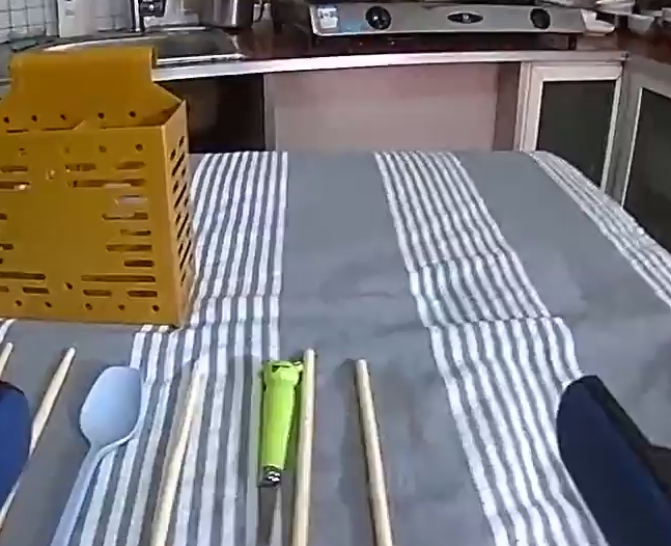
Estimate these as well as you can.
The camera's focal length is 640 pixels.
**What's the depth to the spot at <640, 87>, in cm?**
Roughly 140.5 cm from the viewpoint.

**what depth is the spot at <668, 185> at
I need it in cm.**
Roughly 144.7 cm.

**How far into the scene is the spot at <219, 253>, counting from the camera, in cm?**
I'd estimate 49.2 cm.

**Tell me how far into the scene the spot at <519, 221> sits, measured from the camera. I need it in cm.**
Roughly 52.0 cm.

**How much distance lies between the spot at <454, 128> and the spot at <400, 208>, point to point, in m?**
0.937 m or so.

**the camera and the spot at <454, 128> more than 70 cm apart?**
yes

